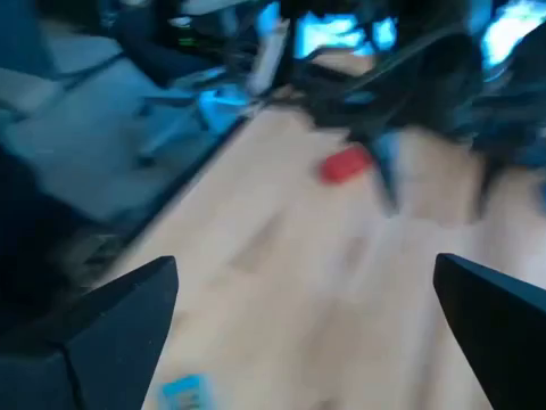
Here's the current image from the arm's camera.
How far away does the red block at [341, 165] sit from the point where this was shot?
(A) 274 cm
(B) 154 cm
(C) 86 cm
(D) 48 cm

(D) 48 cm

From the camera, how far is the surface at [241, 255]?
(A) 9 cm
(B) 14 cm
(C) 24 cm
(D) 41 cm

(D) 41 cm

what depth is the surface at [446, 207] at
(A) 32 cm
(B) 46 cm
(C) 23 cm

(B) 46 cm

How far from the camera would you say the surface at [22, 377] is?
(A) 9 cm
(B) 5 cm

(B) 5 cm

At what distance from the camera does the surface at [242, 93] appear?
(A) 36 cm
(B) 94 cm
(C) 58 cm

(C) 58 cm

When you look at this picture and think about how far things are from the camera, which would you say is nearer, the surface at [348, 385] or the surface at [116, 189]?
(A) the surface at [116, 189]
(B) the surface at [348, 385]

(B) the surface at [348, 385]

